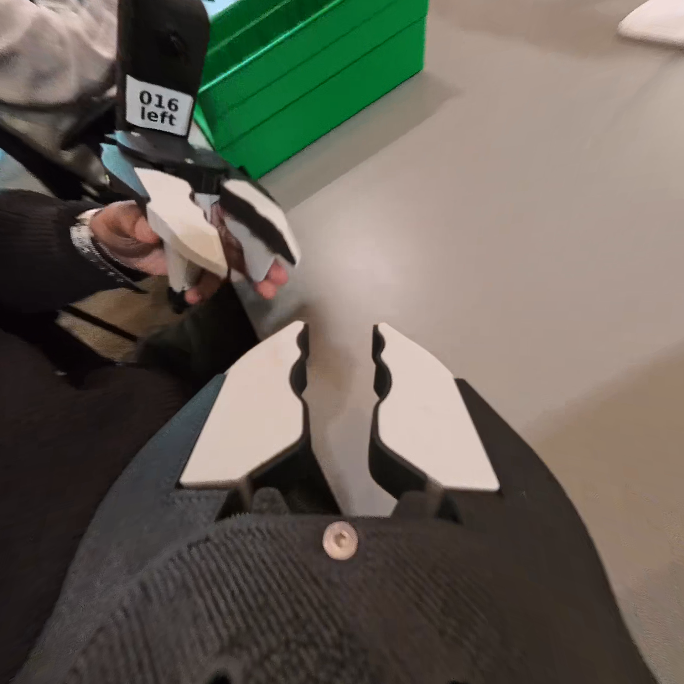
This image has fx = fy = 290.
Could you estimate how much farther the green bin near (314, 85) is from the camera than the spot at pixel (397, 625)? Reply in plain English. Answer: Estimated 0.276 m.
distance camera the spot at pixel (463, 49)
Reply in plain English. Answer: Around 0.363 m.
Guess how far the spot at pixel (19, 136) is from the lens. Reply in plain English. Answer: Around 0.768 m.
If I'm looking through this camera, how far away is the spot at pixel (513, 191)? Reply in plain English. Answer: I'd say 0.247 m.
